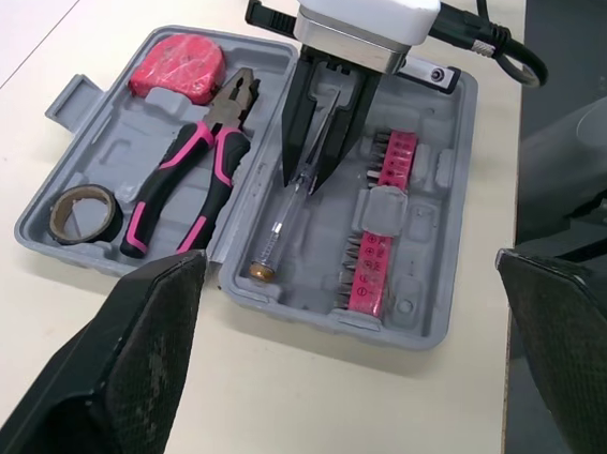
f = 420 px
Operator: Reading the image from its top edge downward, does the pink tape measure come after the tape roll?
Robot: No
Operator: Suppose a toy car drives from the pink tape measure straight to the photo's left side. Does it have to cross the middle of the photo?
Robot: No
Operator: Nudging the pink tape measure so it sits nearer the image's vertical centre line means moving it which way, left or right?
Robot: Right
